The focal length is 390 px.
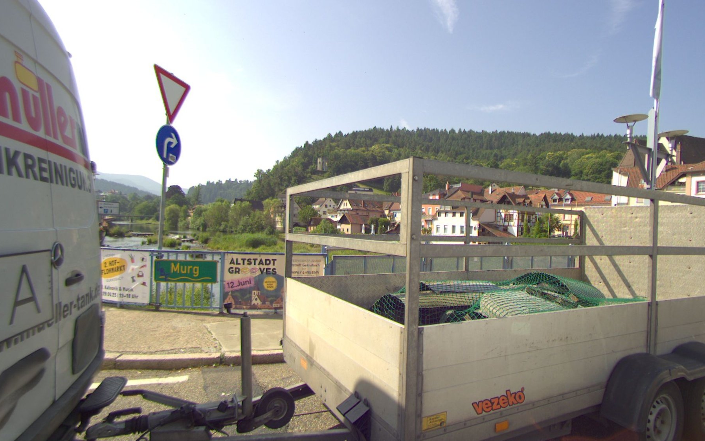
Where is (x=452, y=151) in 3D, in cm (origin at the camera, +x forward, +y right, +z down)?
(181, 47, -31)

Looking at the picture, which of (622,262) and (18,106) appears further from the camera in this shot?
(622,262)

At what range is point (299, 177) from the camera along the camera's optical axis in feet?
9.60

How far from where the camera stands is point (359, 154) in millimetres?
2081

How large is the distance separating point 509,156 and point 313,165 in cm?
126

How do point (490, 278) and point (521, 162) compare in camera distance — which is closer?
point (521, 162)

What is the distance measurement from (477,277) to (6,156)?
3441 millimetres

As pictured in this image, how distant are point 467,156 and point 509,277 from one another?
7.38 feet

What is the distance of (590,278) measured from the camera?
509cm

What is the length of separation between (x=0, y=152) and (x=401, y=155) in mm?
1669

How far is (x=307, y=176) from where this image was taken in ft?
9.08

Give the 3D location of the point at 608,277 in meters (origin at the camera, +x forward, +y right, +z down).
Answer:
(4.88, 3.27, 0.69)

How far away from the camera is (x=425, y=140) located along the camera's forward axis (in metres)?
1.68

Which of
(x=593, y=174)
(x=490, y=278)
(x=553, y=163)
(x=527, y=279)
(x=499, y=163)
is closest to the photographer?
(x=499, y=163)

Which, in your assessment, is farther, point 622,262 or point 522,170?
point 622,262

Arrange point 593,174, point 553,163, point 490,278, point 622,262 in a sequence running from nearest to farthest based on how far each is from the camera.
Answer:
point 553,163 < point 593,174 < point 490,278 < point 622,262

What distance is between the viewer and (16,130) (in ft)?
5.86

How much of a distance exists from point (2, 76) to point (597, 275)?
591cm

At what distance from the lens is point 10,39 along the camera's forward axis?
1.80 meters

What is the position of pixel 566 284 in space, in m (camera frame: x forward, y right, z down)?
(3.46, 1.93, 0.55)

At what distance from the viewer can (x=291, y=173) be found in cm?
306

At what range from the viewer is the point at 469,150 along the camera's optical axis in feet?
6.28

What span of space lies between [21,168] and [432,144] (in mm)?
1869
